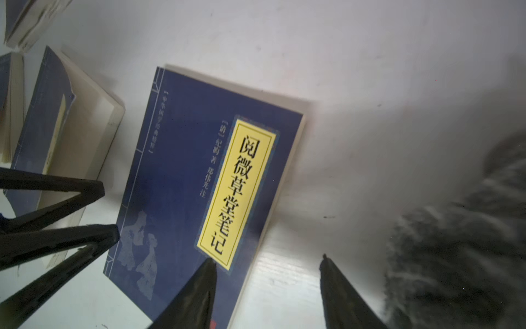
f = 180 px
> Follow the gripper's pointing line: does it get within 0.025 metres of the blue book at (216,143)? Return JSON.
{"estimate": false}
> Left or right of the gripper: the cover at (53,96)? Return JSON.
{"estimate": "left"}
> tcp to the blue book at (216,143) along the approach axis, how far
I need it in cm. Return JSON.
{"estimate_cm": 6.3}
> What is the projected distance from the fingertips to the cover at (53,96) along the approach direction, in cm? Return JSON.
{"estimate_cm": 12.3}
